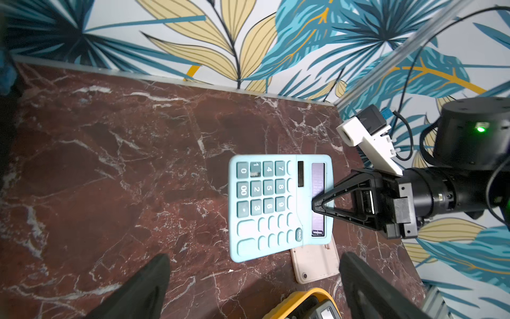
the calculator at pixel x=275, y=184 range from camera - 22.6 centimeters
the calculator L-R distance from jaws - right by 2.6 centimeters
